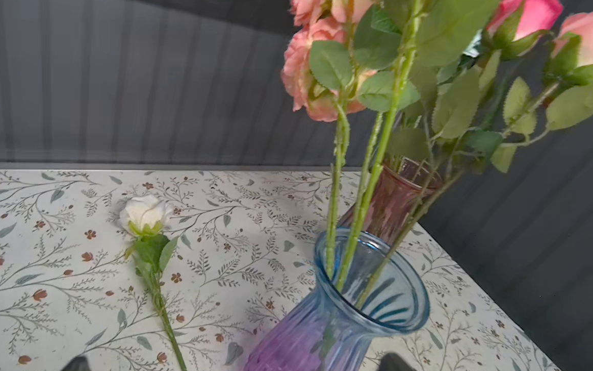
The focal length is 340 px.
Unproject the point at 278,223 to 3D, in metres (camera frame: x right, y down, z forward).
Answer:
(-0.041, 0.068, 0.660)

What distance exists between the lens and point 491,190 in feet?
2.689

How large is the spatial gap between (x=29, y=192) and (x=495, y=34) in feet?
2.018

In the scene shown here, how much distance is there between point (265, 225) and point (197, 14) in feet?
1.196

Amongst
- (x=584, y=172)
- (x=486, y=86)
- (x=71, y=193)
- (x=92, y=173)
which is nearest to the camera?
(x=486, y=86)

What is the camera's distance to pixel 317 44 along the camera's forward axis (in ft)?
0.844

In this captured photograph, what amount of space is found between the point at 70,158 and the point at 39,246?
216 millimetres

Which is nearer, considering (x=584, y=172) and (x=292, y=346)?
(x=292, y=346)

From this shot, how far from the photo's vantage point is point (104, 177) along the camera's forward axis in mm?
558

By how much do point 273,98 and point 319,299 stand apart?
507 millimetres

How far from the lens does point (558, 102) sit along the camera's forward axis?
0.324m

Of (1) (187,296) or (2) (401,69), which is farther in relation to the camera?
(1) (187,296)

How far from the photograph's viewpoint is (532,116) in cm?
33.0

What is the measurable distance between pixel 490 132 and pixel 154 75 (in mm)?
497

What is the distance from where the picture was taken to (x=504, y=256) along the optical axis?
0.807 meters

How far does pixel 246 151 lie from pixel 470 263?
1.823ft

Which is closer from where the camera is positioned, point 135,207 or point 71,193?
point 135,207

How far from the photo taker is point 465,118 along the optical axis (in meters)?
0.320

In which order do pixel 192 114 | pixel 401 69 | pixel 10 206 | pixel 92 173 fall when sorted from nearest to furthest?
pixel 401 69
pixel 10 206
pixel 92 173
pixel 192 114

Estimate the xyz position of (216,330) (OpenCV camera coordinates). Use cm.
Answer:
(-10.8, 17.9, 44.4)

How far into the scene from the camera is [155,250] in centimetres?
45.4

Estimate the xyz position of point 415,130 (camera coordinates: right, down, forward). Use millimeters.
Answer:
(108, -49, 352)

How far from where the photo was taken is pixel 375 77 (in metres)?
0.263
